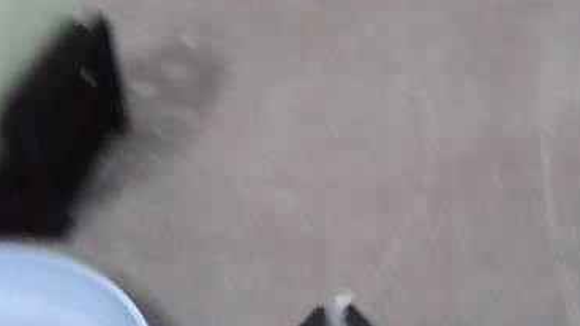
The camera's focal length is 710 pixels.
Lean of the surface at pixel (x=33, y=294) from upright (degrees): 40
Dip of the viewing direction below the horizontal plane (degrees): 35
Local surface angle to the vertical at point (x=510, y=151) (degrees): 90
